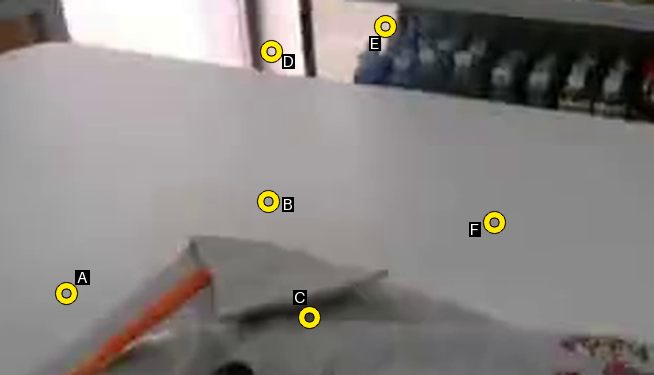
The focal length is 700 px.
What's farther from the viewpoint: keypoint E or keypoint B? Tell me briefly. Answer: Keypoint E is the farther one.
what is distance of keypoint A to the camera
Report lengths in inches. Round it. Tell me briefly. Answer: Roughly 14 in from the viewpoint.
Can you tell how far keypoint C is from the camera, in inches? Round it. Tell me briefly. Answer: Close to 12 in.
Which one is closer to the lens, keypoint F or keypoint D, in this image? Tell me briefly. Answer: It looks like keypoint F is nearer.
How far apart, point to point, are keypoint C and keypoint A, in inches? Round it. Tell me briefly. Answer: I get 5 in.
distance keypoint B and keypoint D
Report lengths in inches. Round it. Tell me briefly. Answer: 79 in or so.
